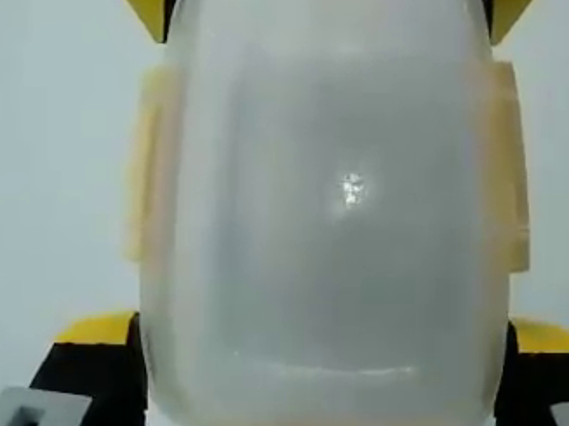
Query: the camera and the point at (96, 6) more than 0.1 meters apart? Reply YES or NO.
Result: YES
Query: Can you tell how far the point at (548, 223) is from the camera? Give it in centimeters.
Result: 14.9 centimeters
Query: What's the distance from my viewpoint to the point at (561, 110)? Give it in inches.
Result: 5.9 inches
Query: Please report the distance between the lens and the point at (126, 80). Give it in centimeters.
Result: 20.1 centimeters
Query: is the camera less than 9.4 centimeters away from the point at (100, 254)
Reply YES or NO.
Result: NO
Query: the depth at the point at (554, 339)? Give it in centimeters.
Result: 7.9 centimeters
